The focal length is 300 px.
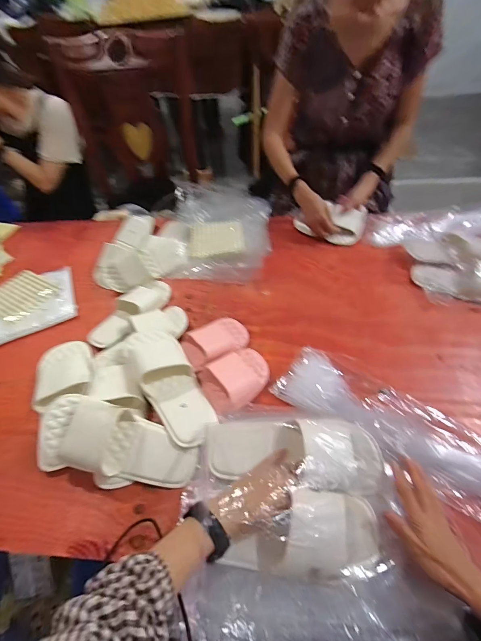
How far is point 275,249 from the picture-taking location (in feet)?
2.805

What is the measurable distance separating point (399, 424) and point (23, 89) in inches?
57.12

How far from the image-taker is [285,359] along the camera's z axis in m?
0.640

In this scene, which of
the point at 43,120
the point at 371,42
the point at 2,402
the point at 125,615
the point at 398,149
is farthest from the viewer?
the point at 43,120

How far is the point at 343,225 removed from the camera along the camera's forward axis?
0.888 meters

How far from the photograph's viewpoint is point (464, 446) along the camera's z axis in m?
0.513

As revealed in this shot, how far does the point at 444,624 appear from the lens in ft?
1.240

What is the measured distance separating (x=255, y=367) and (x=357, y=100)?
788 mm

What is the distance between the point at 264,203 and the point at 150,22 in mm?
1528

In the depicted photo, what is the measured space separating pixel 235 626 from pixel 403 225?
94.0 centimetres

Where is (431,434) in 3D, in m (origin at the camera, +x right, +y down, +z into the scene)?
(0.332, 0.199, 0.519)

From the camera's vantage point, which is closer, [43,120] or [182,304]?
[182,304]

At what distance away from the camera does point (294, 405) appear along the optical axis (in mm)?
576

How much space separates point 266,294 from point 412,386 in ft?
1.295

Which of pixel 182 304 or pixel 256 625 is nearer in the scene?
pixel 256 625

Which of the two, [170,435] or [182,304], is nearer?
[170,435]

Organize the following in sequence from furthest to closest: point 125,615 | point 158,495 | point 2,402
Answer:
point 2,402, point 158,495, point 125,615

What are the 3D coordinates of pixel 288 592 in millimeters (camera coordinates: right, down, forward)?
(65, 369, 404)

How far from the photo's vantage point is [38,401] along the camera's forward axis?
0.589 metres

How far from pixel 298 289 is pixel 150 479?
0.542m

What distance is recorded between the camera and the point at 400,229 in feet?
2.766

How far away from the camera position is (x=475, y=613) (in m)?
0.352

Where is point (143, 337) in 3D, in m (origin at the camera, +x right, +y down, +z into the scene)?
(-0.213, 0.037, 0.650)
